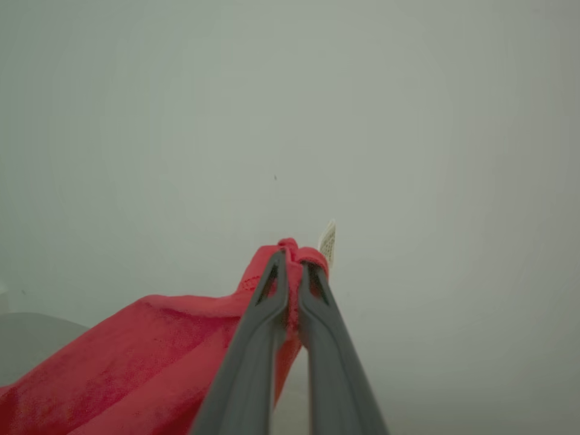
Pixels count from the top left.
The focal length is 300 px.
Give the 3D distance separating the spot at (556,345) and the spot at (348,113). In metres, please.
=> 0.495
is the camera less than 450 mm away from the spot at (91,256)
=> no
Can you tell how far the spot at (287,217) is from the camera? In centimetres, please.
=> 56.0
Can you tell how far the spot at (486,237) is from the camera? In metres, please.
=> 0.438
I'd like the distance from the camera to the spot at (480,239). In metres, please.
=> 0.442
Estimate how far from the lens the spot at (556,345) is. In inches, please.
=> 16.6
